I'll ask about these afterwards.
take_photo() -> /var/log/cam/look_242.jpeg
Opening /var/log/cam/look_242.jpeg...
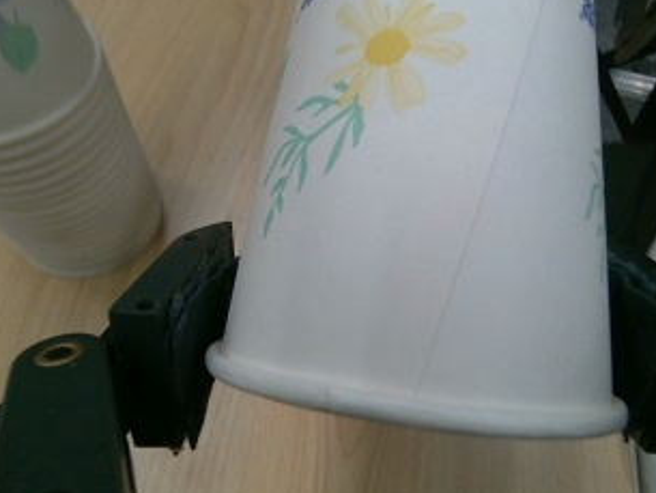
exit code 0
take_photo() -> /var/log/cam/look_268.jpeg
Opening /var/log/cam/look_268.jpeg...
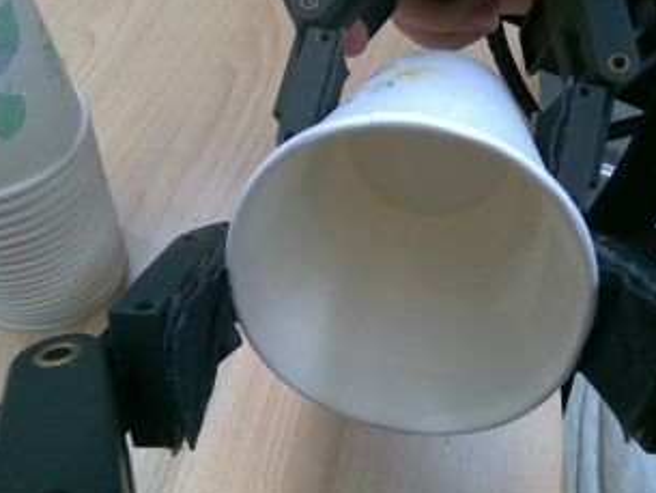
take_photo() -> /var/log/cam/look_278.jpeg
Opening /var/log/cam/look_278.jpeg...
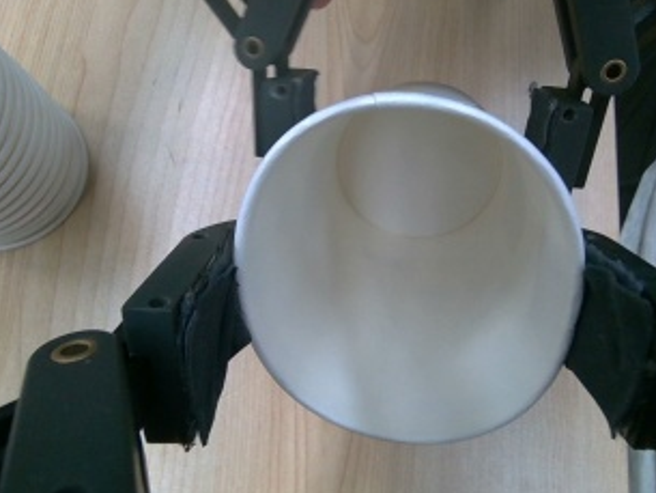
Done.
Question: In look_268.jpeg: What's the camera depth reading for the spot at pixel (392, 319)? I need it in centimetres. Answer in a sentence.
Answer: Along the camera's viewing axis, the spot at pixel (392, 319) is 11.7 cm out.

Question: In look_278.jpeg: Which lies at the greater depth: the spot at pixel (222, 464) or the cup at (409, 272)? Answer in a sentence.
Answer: Measured from the camera, the farther of the spot at pixel (222, 464) and the cup at (409, 272) is the spot at pixel (222, 464).

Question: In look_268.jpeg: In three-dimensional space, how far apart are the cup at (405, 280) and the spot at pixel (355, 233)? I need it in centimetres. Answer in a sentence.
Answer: Going straight from the cup at (405, 280) to the spot at pixel (355, 233) covers 2.0 cm.

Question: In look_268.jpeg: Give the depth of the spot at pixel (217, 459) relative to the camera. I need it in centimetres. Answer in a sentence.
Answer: From the look of it, the spot at pixel (217, 459) is 20.4 cm from the camera.

